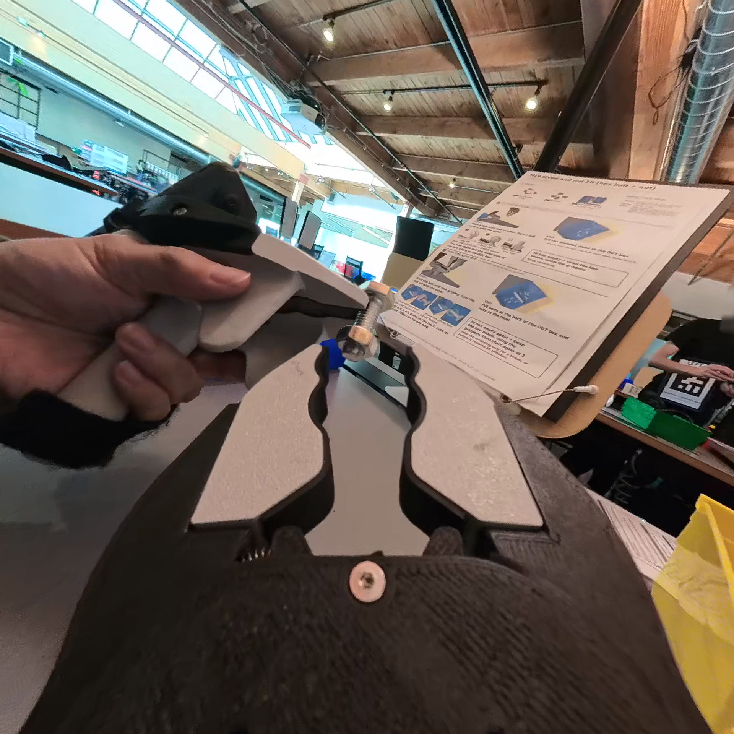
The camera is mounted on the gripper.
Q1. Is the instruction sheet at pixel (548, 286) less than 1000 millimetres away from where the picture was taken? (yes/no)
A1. Yes

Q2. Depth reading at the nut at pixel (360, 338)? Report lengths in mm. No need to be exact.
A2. 141

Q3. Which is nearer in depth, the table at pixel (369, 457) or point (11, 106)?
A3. table at pixel (369, 457)

